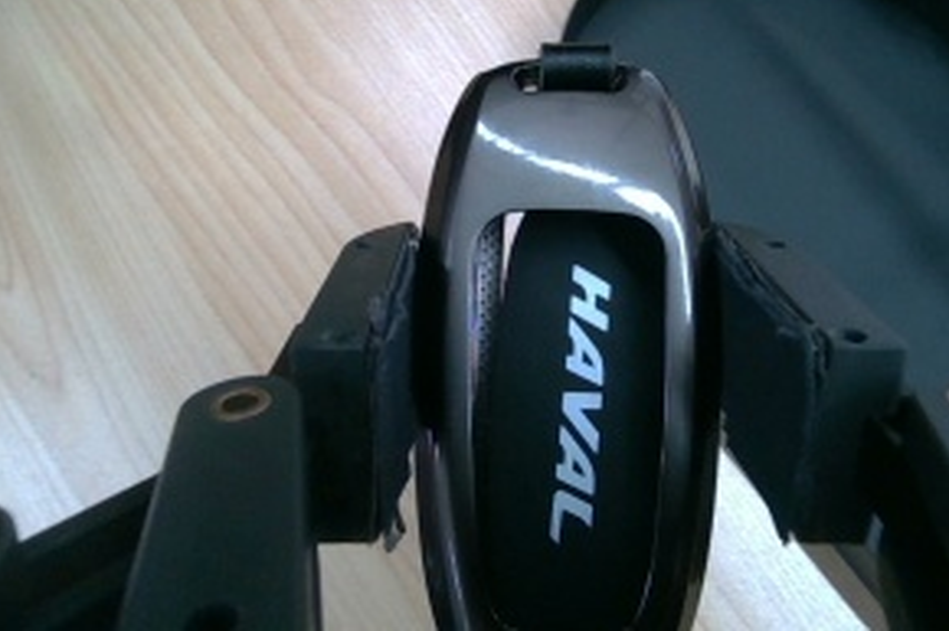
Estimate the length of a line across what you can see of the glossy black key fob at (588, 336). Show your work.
Physical span ≈ 3.3 cm
Opposite edges: (420, 336), (701, 336)
Apparent span = 701 - 420 = 281 px
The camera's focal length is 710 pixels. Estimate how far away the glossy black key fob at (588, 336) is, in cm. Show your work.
Depth = focal length · physical span / apparent span = 710 · 3.3 / 281 = 8.3 cm
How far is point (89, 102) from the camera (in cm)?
25.5
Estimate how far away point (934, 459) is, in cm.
6.0
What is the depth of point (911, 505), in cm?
6.3
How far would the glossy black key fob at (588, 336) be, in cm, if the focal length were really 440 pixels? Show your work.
Depth = focal length · physical span / apparent span = 440 · 3.3 / 281 = 5.2 cm
